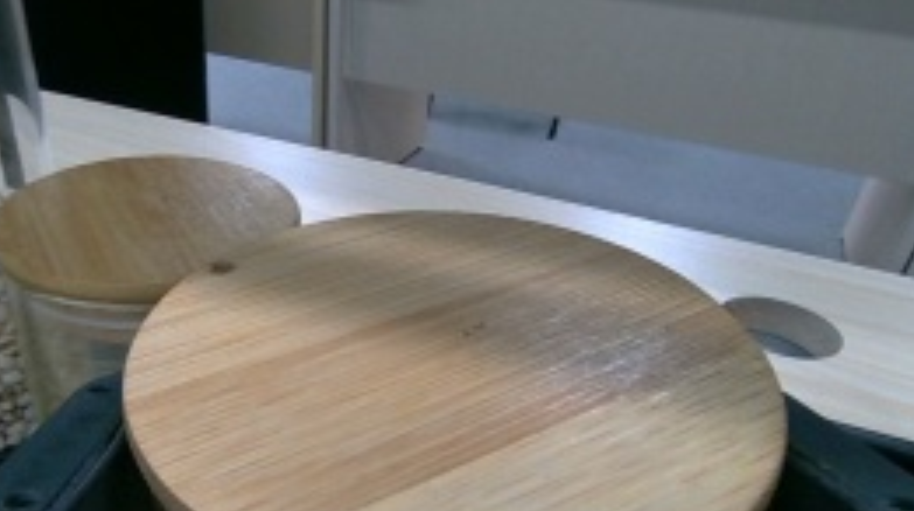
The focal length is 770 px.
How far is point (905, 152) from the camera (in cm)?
141.9
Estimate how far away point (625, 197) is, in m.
2.079
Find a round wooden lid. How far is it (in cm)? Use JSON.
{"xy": [453, 404], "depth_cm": 7.4}
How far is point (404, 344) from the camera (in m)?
0.082
